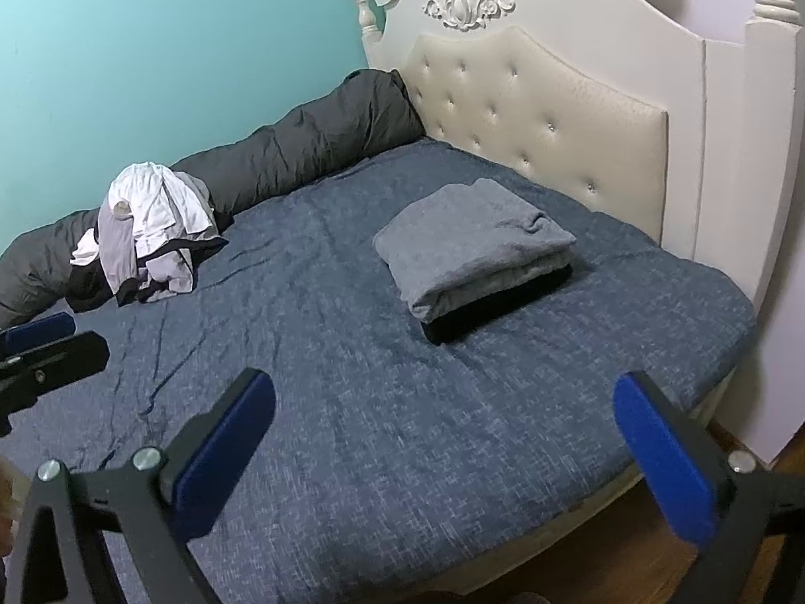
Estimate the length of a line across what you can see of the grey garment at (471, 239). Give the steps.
Real size: about 22.7 cm
Edges: (390, 272), (542, 211)
Size in pixels = sqrt((542 - 390)^2 + (272 - 211)^2) = 164 px
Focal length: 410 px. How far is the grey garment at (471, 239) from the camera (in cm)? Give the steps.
Depth = focal length * real size / size in pixels = 410 * 22.7 / 164 = 56.8 cm
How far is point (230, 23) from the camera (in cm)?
113.3
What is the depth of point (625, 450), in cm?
34.5
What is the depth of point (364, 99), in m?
1.14
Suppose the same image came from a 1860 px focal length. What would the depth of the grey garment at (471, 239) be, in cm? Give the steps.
Depth = focal length * real size / size in pixels = 1860 * 22.7 / 164 = 257.5 cm
